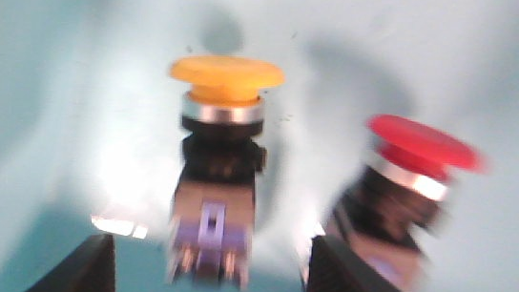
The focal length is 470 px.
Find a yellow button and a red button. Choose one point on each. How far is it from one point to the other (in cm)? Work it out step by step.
Yellow button: pixel (223, 80), depth ≈ 14.9 cm
Red button: pixel (416, 147), depth ≈ 15.2 cm
Difference in the image plane ≈ 6.5 cm
Depth difference = 15.2 - 14.9 = 0.3 cm
Total distance = sqrt(difference in the image plane^2 + depth difference^2) = sqrt(6.5^2 + 0.3^2) = 6.5 cm
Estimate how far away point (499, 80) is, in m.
0.193
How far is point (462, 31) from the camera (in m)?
0.188
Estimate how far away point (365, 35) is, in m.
0.189
